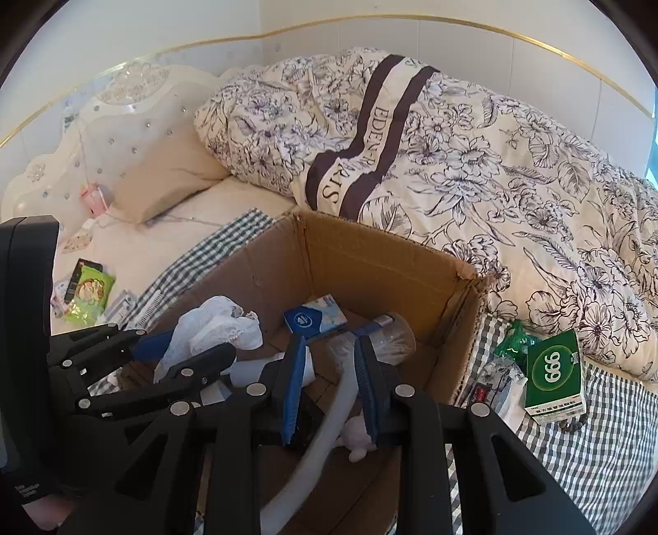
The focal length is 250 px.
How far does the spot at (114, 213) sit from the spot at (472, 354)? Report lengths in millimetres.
approximately 1011 millimetres

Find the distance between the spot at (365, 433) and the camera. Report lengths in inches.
approximately 8.4 inches

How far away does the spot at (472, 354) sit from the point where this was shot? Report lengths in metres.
approximately 0.149 metres

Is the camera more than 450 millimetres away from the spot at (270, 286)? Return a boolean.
false

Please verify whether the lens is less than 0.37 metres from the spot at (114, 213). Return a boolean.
false

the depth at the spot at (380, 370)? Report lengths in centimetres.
approximately 8.8 centimetres

